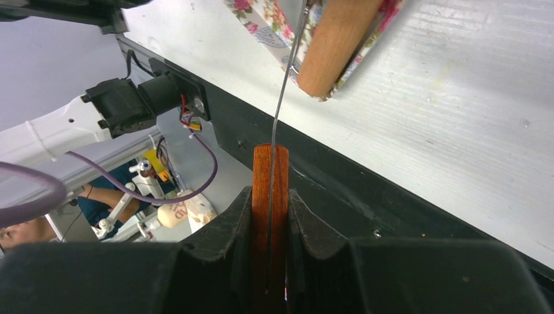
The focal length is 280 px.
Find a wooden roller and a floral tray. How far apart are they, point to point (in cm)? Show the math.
Wooden roller: at (349, 14), depth ≈ 17.3 cm
Floral tray: at (259, 13), depth ≈ 27.3 cm
Difference across the image ≈ 8.0 cm
Depth difference = 27.3 - 17.3 = 10.0 cm
Straight-line distance = sqrt(difference across the image^2 + depth difference^2) = sqrt(8.0^2 + 10.0^2) = 12.8 cm
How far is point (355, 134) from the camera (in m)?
0.265
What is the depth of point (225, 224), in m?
0.092
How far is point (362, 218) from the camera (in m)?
0.318
